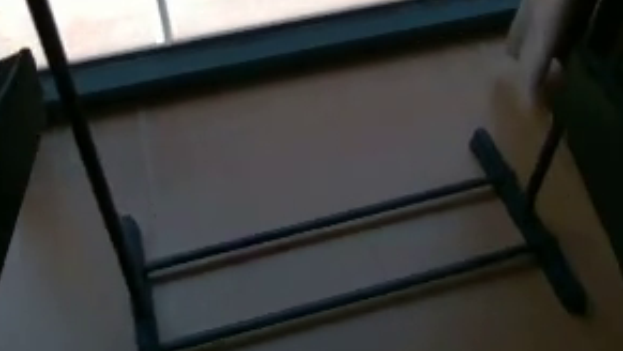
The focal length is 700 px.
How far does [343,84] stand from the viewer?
5.228ft

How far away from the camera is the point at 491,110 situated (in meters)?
1.566

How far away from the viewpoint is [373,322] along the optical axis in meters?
1.283

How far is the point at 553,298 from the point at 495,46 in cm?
62.5

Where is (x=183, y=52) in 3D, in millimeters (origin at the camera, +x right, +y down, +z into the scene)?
(-294, -282, 1566)

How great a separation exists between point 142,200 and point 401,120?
0.577 metres

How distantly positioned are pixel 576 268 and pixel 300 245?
516mm

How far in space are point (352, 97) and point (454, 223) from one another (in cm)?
36.4

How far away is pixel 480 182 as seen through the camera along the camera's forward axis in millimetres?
1457

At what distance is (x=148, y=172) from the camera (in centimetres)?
142.9

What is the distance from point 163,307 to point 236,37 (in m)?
0.654

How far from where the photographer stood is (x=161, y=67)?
1.537 m

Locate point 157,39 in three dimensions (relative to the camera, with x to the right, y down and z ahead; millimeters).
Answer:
(-354, -313, 1565)

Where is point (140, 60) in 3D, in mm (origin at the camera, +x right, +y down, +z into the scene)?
(-387, -260, 1545)

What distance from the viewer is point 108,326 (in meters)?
1.237

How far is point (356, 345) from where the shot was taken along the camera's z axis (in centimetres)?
125.8

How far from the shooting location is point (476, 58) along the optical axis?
1648 mm

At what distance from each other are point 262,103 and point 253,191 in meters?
0.229
